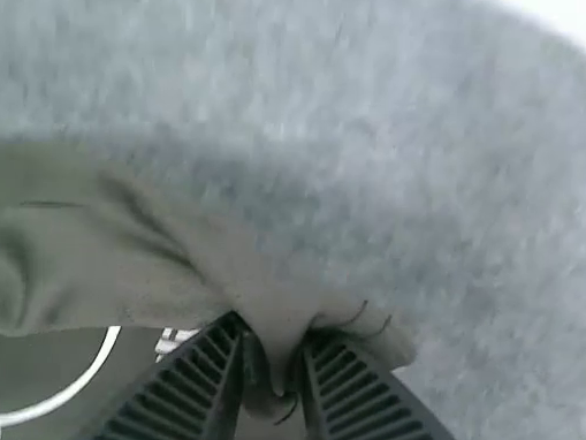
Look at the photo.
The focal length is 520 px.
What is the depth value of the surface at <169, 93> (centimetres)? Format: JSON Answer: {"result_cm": 22.9}
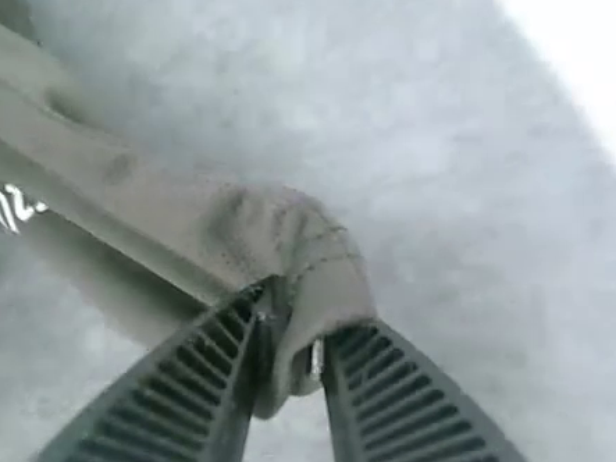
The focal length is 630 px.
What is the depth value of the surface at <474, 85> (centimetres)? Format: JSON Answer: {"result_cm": 38.3}
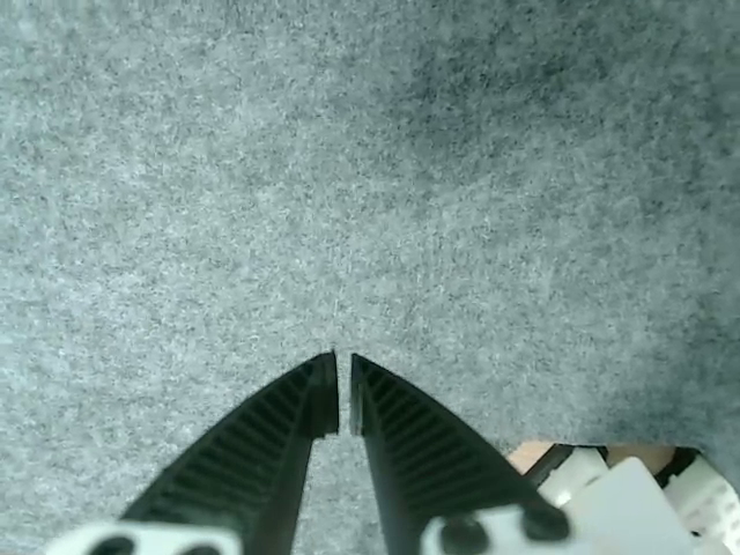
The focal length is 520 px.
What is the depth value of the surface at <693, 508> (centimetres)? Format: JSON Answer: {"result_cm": 22.6}
